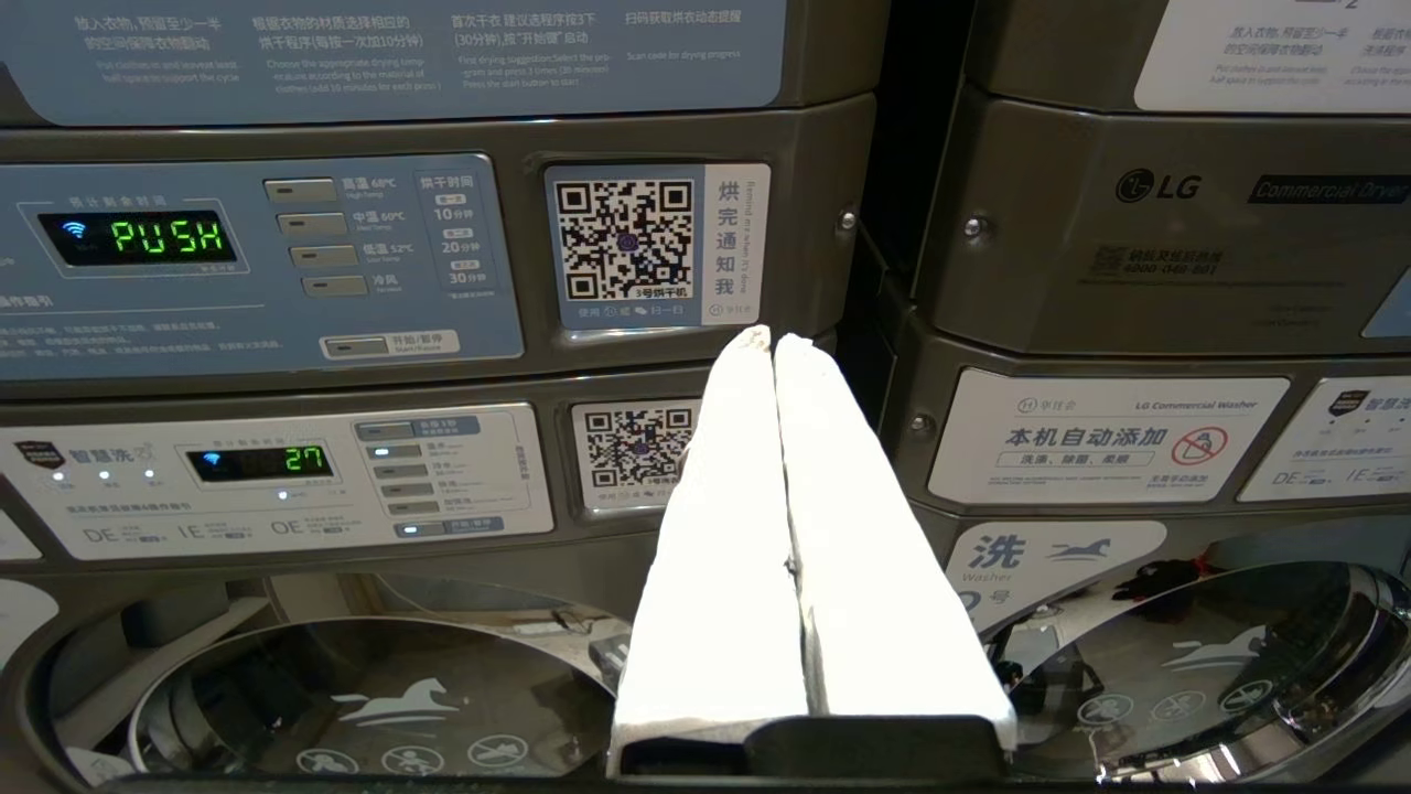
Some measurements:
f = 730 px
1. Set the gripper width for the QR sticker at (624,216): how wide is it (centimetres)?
6.3 centimetres
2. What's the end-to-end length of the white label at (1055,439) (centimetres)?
19.3 centimetres
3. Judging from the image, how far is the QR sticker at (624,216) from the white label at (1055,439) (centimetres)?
29.3 centimetres
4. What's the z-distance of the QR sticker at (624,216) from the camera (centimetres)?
32.9 centimetres
